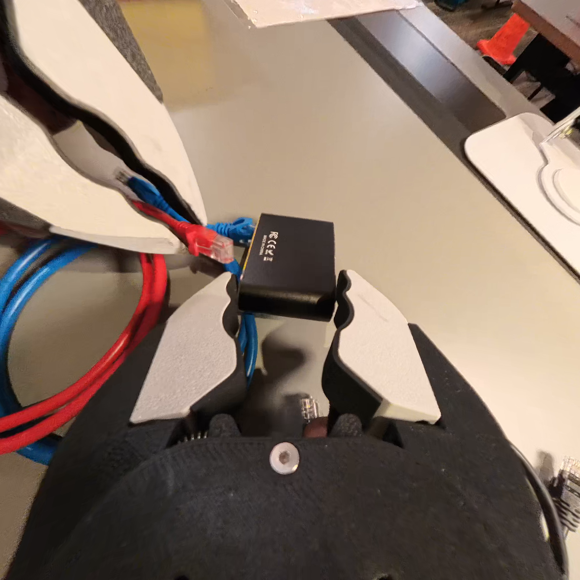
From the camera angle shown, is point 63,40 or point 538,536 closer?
point 538,536

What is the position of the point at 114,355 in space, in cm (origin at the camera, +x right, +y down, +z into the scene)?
(-8.9, 3.3, 12.3)

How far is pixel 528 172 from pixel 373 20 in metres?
0.279

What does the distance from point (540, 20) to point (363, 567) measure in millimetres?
1684

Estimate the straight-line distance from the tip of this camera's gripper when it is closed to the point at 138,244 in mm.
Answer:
77

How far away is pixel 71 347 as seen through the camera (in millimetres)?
136

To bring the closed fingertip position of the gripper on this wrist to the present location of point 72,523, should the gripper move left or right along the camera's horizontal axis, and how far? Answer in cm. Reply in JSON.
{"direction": "left", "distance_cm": 3.9}

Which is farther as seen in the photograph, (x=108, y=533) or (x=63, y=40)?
(x=63, y=40)

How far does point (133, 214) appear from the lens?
0.105 m

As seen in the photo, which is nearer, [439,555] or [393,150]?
[439,555]

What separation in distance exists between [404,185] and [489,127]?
171 mm

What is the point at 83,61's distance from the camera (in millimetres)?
82

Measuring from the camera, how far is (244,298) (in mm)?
127

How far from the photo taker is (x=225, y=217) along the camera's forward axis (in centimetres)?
18.3

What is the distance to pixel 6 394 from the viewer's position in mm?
120

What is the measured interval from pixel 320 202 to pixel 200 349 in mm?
164

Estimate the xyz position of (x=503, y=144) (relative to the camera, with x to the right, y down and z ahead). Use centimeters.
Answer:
(23.9, -16.3, 27.3)

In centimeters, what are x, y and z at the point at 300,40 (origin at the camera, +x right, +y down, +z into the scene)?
(1.2, -28.3, 27.7)

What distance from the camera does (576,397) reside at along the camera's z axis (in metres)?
0.183

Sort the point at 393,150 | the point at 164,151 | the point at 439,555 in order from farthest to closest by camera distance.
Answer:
the point at 393,150 → the point at 164,151 → the point at 439,555

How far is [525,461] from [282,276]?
19.5 centimetres

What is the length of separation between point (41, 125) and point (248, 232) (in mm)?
102

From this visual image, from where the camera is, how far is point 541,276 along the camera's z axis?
220 mm

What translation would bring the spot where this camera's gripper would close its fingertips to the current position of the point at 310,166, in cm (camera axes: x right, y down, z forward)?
(1.9, -10.1, 7.1)

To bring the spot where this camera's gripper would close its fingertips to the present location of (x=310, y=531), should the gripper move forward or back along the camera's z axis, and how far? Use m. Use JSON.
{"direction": "back", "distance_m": 0.104}

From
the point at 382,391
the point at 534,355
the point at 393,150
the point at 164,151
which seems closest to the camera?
the point at 382,391

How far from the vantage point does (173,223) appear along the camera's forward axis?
0.447ft
